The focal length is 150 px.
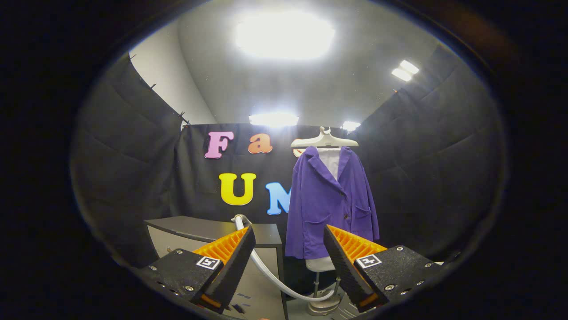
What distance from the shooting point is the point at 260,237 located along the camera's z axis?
423 mm

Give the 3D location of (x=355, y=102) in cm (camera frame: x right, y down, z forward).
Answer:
(146.1, -157.0, 260.1)

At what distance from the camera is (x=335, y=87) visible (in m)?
2.179

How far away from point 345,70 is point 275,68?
1.113 m

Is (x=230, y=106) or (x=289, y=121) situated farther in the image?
(x=289, y=121)

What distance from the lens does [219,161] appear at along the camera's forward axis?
1205 millimetres

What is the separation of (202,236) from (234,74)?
2.322 m

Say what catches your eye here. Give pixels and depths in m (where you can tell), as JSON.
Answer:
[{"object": "purple jacket", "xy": [326, 209], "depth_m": 0.595}, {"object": "white hose", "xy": [266, 271], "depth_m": 0.279}, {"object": "white shirt", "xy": [330, 160], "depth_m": 0.710}, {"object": "metal stand", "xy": [323, 307]}, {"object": "pale hanger", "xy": [324, 140]}, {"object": "dark worktop", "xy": [199, 226], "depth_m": 0.465}]

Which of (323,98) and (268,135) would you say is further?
(323,98)

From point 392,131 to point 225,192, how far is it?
1.453m

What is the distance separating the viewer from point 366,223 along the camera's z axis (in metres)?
0.545

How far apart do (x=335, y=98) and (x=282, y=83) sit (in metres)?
1.134

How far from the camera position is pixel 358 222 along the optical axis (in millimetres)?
549

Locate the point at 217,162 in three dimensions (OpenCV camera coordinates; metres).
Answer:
(-0.624, -0.030, 1.194)

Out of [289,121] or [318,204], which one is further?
[289,121]

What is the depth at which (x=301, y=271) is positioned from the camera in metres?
0.678

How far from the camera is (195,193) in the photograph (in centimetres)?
101.1

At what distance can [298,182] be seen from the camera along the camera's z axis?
0.656 meters
